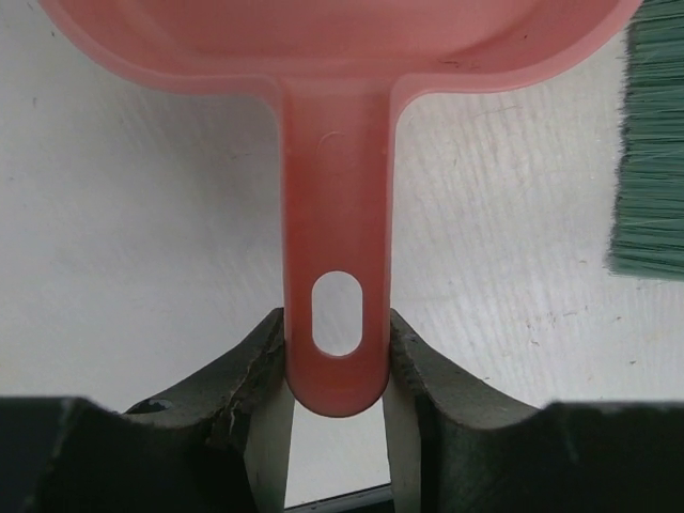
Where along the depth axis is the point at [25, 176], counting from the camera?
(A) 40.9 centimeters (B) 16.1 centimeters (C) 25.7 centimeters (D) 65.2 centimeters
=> (B)
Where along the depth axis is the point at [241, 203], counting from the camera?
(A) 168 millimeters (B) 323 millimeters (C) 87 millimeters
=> (A)
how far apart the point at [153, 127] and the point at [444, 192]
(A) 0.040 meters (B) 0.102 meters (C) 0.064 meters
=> (B)
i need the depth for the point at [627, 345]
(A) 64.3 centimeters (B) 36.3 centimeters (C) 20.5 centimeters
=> (C)
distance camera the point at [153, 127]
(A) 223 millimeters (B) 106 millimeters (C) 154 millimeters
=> (C)
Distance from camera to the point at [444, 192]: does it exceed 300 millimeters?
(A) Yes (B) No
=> (B)
